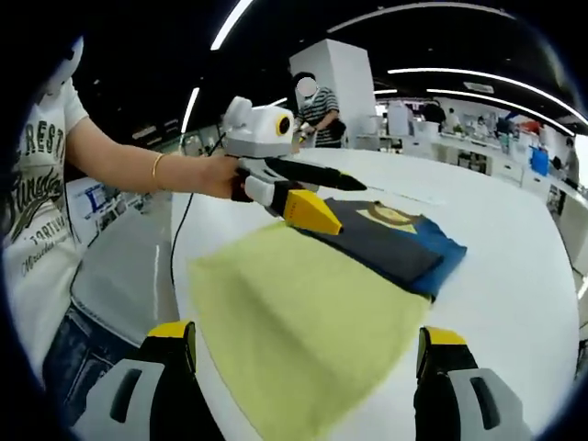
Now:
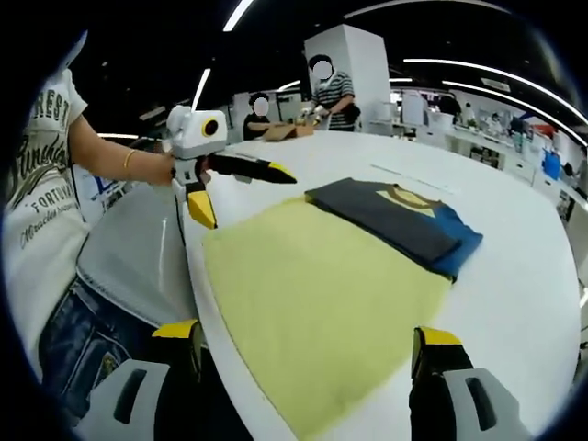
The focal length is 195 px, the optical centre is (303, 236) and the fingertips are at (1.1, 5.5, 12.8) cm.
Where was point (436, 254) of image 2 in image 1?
[416, 273]
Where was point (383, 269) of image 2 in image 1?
[359, 293]
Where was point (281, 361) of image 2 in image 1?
[260, 385]
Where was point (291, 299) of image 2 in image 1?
[269, 326]
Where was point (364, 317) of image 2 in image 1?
[339, 341]
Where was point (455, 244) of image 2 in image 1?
[436, 261]
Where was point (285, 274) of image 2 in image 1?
[263, 300]
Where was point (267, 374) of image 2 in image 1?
[247, 397]
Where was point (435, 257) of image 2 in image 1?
[415, 277]
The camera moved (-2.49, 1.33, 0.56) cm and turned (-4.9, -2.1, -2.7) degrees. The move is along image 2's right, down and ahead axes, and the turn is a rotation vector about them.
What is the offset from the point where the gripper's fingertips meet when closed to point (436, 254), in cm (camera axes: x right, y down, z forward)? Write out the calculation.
Match in image 1: (416, 273)
Lens distortion: too large to triangulate
Depth by eye: about 22.8 cm
Right of the camera: about 18.7 cm
Down from the camera: about 2.6 cm
Offset = (right, down, depth) - fingertips = (18.7, 2.6, 22.8) - (1.1, 5.5, 12.8) = (17.6, -2.9, 10.0) cm
Between the fingers? no
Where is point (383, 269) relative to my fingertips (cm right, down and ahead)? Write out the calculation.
Match in image 1: (359, 293)
Lens distortion: too large to triangulate
Depth by eye: about 23.5 cm
Right of the camera: about 10.3 cm
Down from the camera: about 4.3 cm
Offset = (right, down, depth) - fingertips = (10.3, 4.3, 23.5) - (1.1, 5.5, 12.8) = (9.2, -1.2, 10.7) cm
Between the fingers? no
